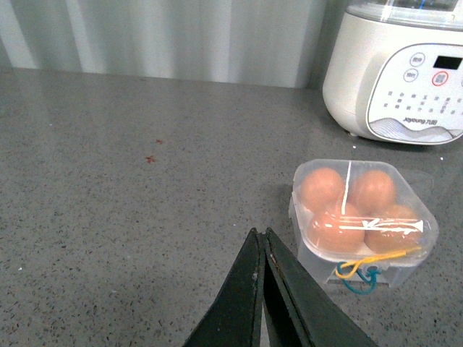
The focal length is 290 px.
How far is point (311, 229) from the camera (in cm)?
22.7
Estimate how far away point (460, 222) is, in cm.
31.5
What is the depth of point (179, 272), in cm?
23.5
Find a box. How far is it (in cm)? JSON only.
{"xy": [352, 193], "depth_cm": 25.8}
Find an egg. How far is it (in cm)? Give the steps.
Location: (322, 187)
Endpoints: (301, 201), (339, 175)
Apparent size = √((339 − 301)² + (201 − 175)²) = 46 px
True size ≈ 4.2 cm
Depth = focal length × true size ÷ apparent size = 290 × 4.2 ÷ 46 = 26.5 cm
